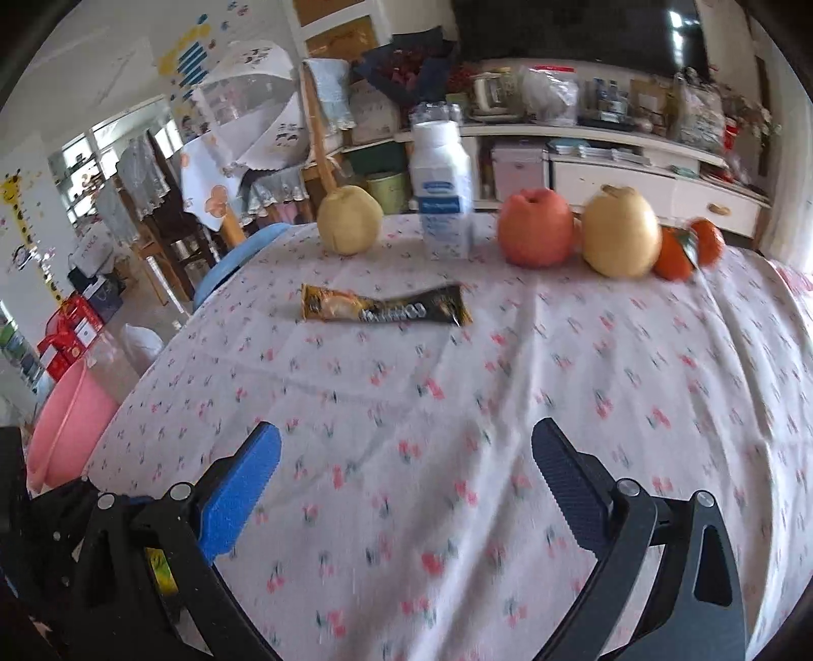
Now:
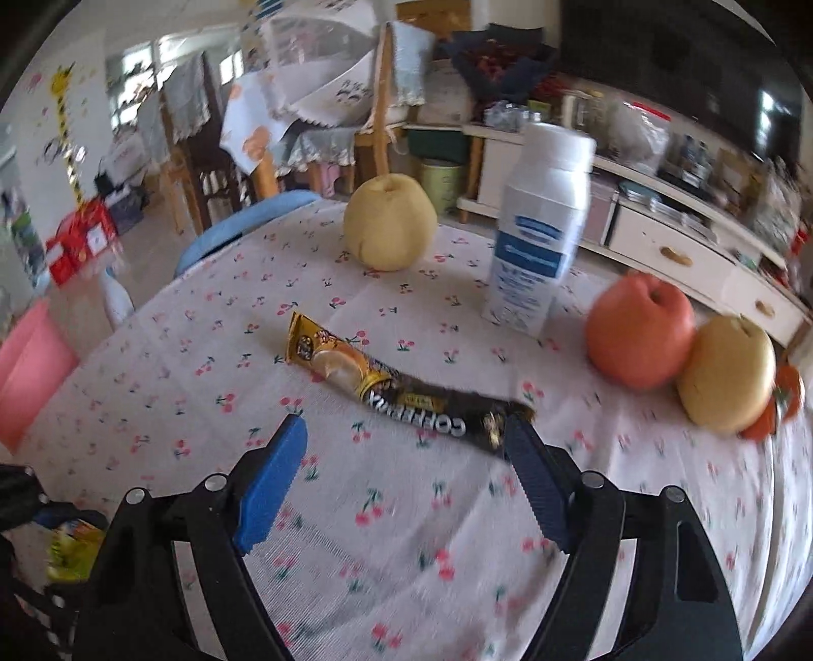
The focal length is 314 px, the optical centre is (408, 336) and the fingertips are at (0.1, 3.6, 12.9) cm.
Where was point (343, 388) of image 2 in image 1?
[345, 317]
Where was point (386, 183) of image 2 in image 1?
[340, 193]
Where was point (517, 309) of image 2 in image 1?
[447, 243]
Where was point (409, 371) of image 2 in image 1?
[384, 298]
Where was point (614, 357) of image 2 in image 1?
[517, 247]
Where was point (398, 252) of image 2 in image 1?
[361, 236]
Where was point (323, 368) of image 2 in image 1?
[329, 311]
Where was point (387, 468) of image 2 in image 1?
[384, 350]
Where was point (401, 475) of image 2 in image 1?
[394, 350]
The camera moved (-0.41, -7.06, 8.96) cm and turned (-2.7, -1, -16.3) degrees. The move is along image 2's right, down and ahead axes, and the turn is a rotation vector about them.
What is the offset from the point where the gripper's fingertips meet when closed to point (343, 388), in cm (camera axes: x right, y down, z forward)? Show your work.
Same point in image 1: (345, 317)
Lens distortion: small
With the camera's turn undone = (345, 317) rotated by (2.7, 1, 16.3) degrees = (360, 286)
Disparity in y = 286 - 388 = -102 px
Pixels from centre = 286 - 336 = -50 px
Depth = (focal length · move down - pixels from centre · move ahead) / disparity = (314 · (-7.06) - (-50) · 8.96) / (-102) = (-2216.84 - (-448)) / (-102) = -1768.84 / (-102) = 17.3 cm
Right of the camera = (x - centre x) · depth / focal length = (343 - 408) · 17.3 / 314 = -3.6 cm
Down from the camera = (y - centre y) · depth / focal length = (388 - 336) · 17.3 / 314 = 2.9 cm
From the fingertips = (right, down, depth) - fingertips = (-3.6, 2.9, 17.3) - (0.1, 3.6, 12.9) = (-3.7, -0.7, 4.4) cm
Would the fingertips close on that exact spot? no
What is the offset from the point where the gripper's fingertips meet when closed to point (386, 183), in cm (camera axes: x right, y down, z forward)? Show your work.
Same point in image 1: (340, 193)
Lens distortion: too large to triangulate
Depth ≈ 22.5 cm
Right of the camera ≈ -1.7 cm
Down from the camera ≈ -12.0 cm
From the fingertips = (right, down, depth) - fingertips = (-1.7, -12.0, 22.5) - (0.1, 3.6, 12.9) = (-1.8, -15.6, 9.6) cm
Would the fingertips close on that exact spot? no
